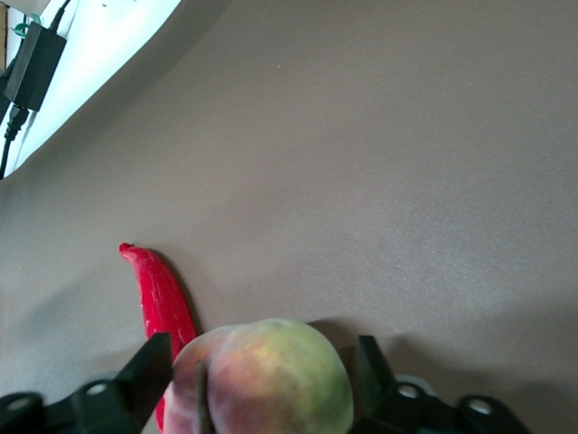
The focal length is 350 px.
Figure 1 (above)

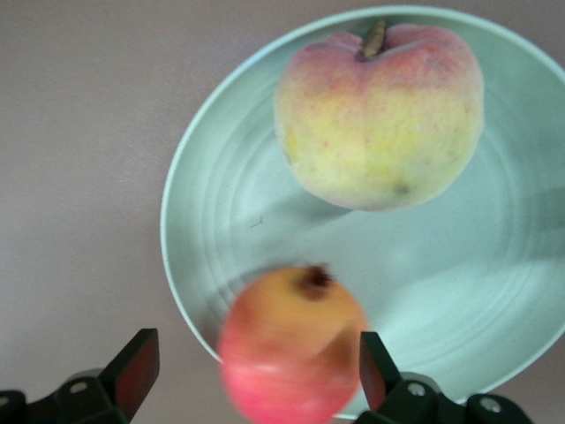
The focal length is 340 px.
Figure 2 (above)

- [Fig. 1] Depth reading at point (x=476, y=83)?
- The depth is 16.5 cm.
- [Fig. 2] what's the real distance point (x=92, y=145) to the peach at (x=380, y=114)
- I get 16.7 cm.
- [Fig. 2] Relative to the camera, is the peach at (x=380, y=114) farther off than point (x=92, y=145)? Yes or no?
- no
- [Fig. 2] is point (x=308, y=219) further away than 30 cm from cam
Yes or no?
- no
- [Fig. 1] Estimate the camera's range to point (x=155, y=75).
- Around 32.8 cm.
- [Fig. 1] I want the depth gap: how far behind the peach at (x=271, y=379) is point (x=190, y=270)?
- Around 12.0 cm deeper.
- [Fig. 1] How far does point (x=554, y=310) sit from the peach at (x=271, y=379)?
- Approximately 11.3 cm.
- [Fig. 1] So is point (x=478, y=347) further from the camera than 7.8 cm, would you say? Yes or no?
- yes
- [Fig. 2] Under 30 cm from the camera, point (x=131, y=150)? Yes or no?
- yes
